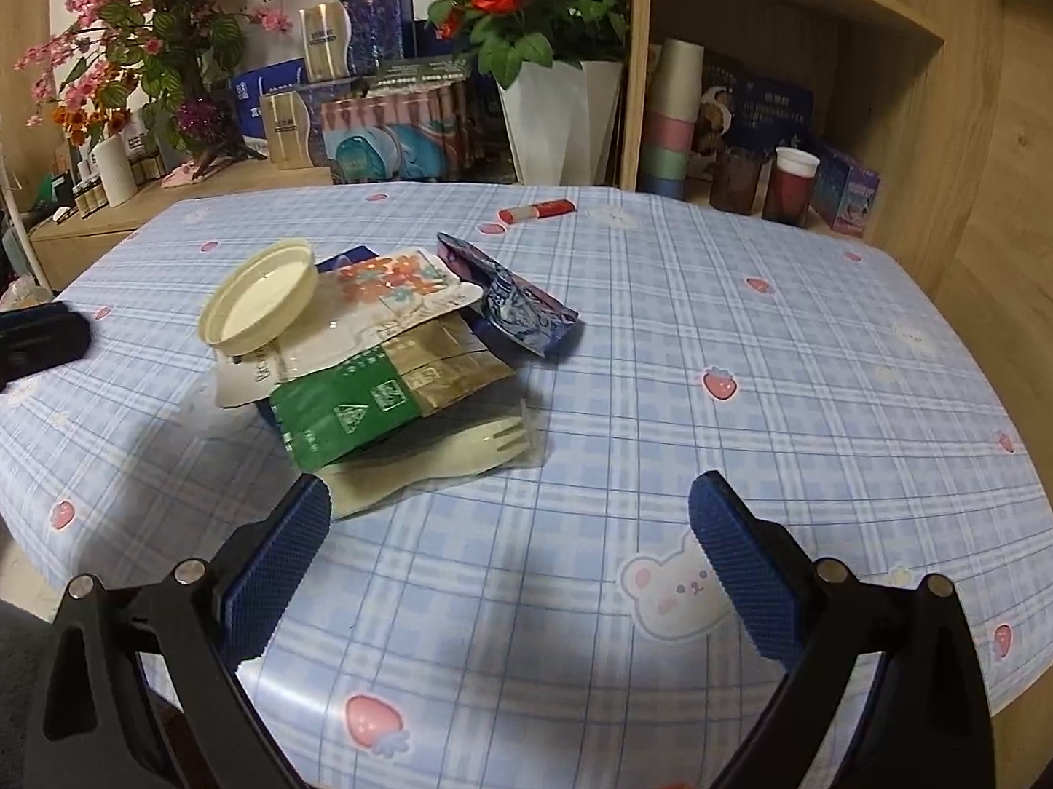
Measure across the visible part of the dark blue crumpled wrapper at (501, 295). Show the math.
Real size ≈ 3.2 cm
Endpoints: (485, 320), (516, 274)
Apparent size = √((516 − 485)² + (320 − 274)²) = 55 px
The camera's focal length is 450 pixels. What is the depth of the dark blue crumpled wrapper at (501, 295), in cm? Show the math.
Depth = focal length × real size ÷ apparent size = 450 × 3.2 ÷ 55 = 26.2 cm
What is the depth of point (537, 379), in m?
0.282
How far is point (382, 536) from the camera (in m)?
0.199
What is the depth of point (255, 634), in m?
0.064
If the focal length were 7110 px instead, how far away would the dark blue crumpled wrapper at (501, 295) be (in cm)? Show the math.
Depth = focal length × real size ÷ apparent size = 7110 × 3.2 ÷ 55 = 413.7 cm
